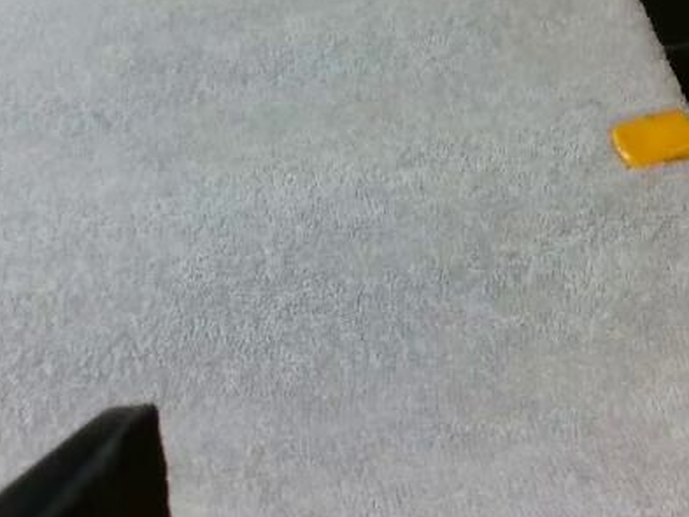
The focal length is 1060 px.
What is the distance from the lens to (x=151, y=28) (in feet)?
1.774

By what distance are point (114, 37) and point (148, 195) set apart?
122 mm

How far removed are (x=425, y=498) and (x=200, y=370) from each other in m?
0.099

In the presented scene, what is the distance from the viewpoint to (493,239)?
40.9cm

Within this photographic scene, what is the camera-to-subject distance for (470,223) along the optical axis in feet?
1.366

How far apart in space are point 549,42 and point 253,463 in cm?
24.6

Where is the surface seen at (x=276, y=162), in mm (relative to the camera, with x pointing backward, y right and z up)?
(-460, -29, 41)

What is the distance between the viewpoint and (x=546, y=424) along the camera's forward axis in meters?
0.349

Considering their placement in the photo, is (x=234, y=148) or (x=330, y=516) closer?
(x=330, y=516)

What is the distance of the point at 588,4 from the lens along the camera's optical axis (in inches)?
19.88

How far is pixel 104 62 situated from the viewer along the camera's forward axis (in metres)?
0.528

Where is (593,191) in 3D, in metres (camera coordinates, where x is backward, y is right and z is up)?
(-0.418, 0.099, 0.026)

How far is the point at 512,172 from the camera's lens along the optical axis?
0.432m

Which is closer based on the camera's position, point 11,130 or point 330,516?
point 330,516

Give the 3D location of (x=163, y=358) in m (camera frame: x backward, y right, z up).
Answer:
(-0.396, -0.065, -0.036)

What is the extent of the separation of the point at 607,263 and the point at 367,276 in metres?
0.090

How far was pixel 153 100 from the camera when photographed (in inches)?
19.72

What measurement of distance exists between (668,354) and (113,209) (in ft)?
0.768

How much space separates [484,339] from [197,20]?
0.253m

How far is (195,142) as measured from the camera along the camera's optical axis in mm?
477

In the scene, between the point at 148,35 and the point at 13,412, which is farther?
the point at 148,35
